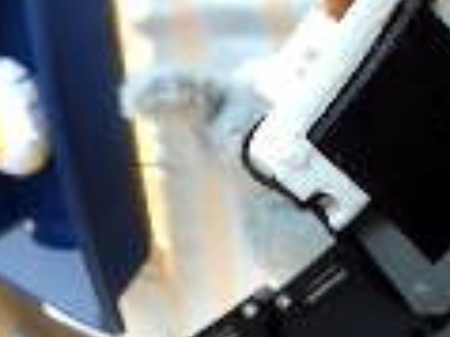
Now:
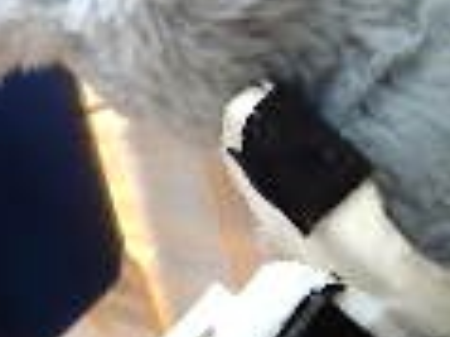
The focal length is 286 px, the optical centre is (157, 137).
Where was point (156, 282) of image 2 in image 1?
[170, 258]
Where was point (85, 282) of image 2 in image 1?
[136, 260]
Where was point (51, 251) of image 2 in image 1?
[125, 247]
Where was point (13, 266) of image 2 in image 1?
[112, 258]
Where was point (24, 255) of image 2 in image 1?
[116, 251]
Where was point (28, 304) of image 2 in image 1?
[116, 275]
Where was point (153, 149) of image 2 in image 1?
[180, 193]
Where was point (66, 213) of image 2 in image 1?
[131, 225]
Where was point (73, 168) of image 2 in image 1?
[134, 199]
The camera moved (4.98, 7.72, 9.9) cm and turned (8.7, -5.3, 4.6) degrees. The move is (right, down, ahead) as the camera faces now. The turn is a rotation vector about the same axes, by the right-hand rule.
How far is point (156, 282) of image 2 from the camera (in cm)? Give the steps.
Match in image 1: (170, 258)
Lens distortion: too large to triangulate
Estimated depth ≈ 15.6 cm
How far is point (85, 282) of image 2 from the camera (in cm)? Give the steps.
Match in image 1: (136, 260)
Lens distortion: too large to triangulate
Estimated depth ≈ 13.1 cm
